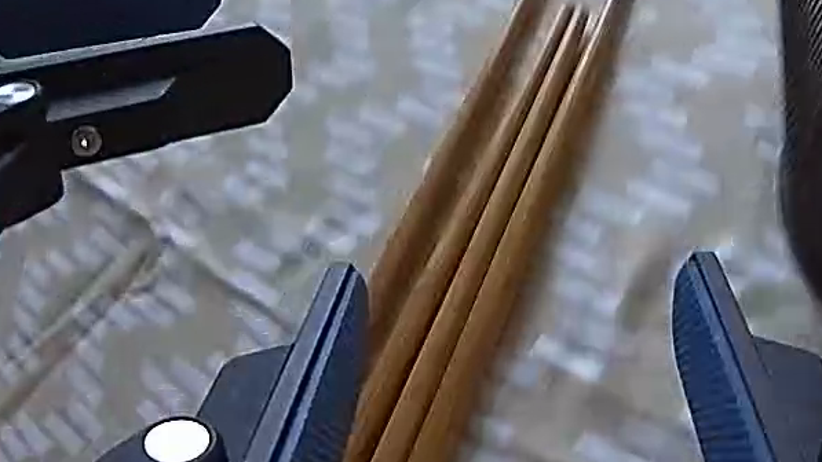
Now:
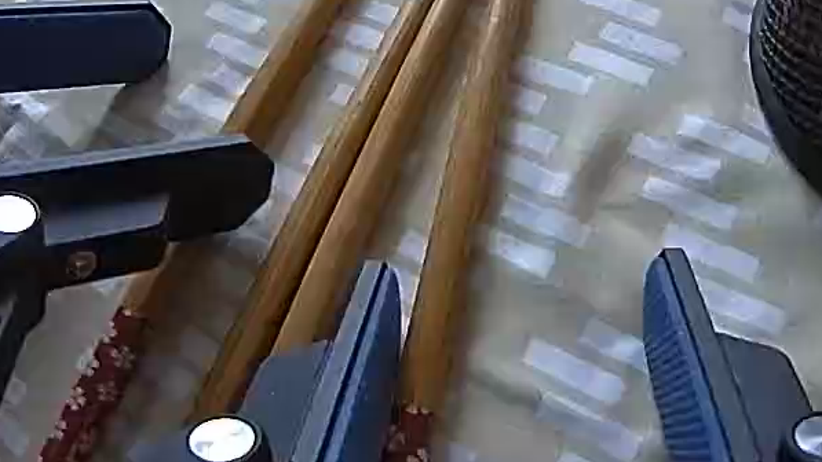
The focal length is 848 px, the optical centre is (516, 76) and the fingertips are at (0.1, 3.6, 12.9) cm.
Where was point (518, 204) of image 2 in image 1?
[575, 320]
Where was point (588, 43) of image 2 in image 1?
[640, 179]
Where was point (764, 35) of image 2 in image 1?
[782, 171]
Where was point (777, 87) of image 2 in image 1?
[796, 212]
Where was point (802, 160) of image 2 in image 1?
[815, 277]
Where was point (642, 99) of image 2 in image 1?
[683, 228]
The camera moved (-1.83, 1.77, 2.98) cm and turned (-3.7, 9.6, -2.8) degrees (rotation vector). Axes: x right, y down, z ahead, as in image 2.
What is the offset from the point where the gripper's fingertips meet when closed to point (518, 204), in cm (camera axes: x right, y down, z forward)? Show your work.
Same point in image 1: (575, 320)
Lens distortion: small
Corrected for the turn = (575, 320) rotated by (3.7, -9.6, 2.8) degrees = (422, 261)
Shift in x = 422 − 518 = -96 px
Pixels from centre = 422 − 516 = -94 px
Depth = (focal length × move right − pixels from centre × move ahead) ÷ shift = (848 × (-1.83) − (-94) × 2.98) ÷ (-96) = (-1551.84 − (-280.12)) ÷ (-96) = -1271.72 ÷ (-96) = 13.2 cm
Right of the camera = (x − centre x) × depth ÷ focal length = (518 − 516) × 13.2 ÷ 848 = 0.0 cm
Down from the camera = (y − centre y) × depth ÷ focal length = (204 − 76) × 13.2 ÷ 848 = 2.0 cm
Offset = (right, down, depth) − fingertips = (0.0, 2.0, 13.2) − (0.1, 3.6, 12.9) = (-0.1, -1.6, 0.3) cm
Between the fingers? maybe
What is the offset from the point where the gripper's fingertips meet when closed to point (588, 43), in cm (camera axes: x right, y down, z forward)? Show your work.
Same point in image 1: (640, 179)
Lens distortion: small
Corrected for the turn = (640, 179) rotated by (3.7, -9.6, 2.8) degrees = (493, 125)
Shift in x = 493 − 588 = -95 px
Pixels from centre = 493 − 516 = -23 px
Depth = (focal length × move right − pixels from centre × move ahead) ÷ shift = (848 × (-1.83) − (-23) × 2.98) ÷ (-95) = (-1551.84 − (-68.54)) ÷ (-95) = -1483.3 ÷ (-95) = 15.6 cm
Right of the camera = (x − centre x) × depth ÷ focal length = (588 − 516) × 15.6 ÷ 848 = 1.3 cm
Down from the camera = (y − centre y) × depth ÷ focal length = (43 − 76) × 15.6 ÷ 848 = -0.6 cm
Offset = (right, down, depth) − fingertips = (1.3, -0.6, 15.6) − (0.1, 3.6, 12.9) = (1.2, -4.2, 2.7) cm
Between the fingers? no
